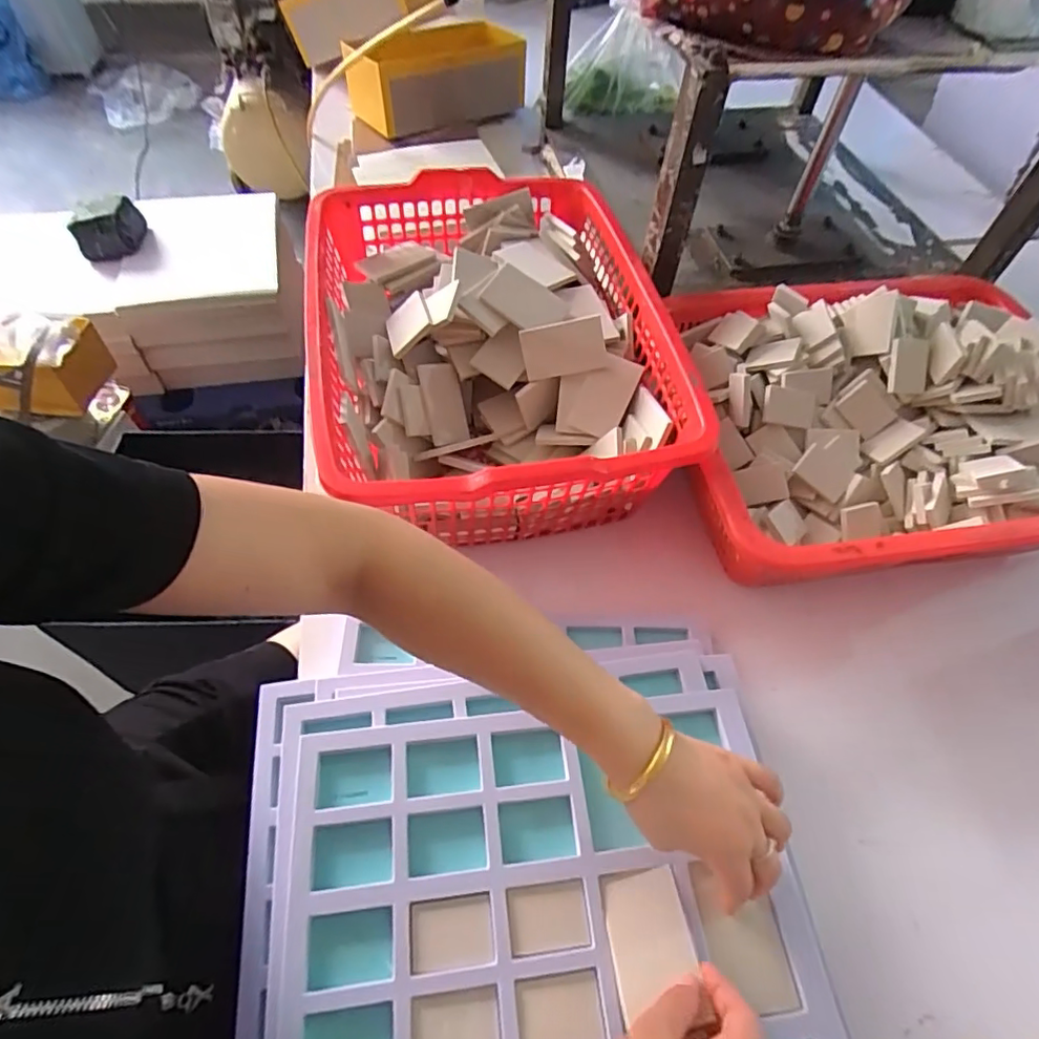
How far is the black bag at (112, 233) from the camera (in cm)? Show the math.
Edge pixels: (67, 229), (148, 229)
Physical size ~ 19.2 cm
Apparent size = 148 - 67 = 81 px
Focal length ~ 590 px
Distance = focal length * physical size / apparent size = 590 * 19.2 / 81 = 139.9 cm
